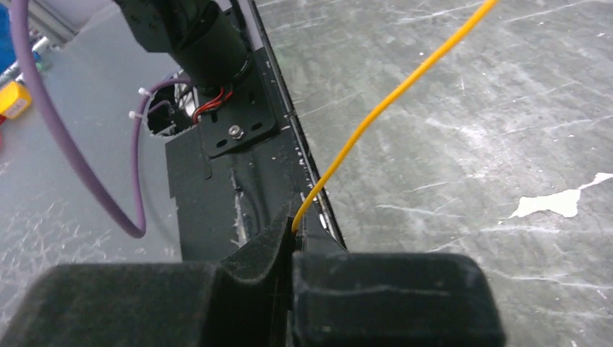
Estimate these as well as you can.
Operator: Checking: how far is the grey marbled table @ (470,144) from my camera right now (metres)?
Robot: Approximately 0.218 m.
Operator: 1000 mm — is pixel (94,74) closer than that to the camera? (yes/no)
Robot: Yes.
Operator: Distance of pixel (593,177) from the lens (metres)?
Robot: Approximately 0.185 m.
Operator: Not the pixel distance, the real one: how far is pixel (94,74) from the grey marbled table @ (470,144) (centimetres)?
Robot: Approximately 46.7 cm.
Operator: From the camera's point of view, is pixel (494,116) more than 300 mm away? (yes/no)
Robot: No.
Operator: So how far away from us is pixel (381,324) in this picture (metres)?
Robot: Approximately 0.031 m.
